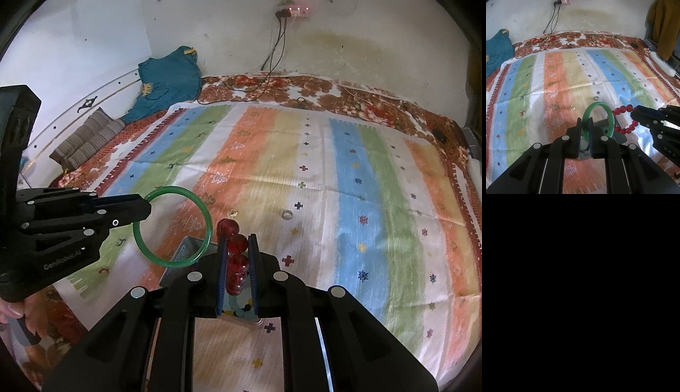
### How far into the scene is the striped cushion at (89, 144), counting from the camera? Tell me briefly.
Roughly 60.3 centimeters.

### i need the depth for the grey box at (186, 246)
Tell me briefly.
26.7 centimeters, roughly.

### Distance of the surface at (300, 206) from the lens? Tell me briefly.
35.2 centimeters.

### whether the surface at (276, 119) is farther from the viewer than the surface at (226, 188)
Yes

### Is the surface at (213, 221) at less than 80 centimeters from the camera?
Yes

### Is the surface at (346, 119) nearer the camera than the surface at (154, 112) is?
Yes

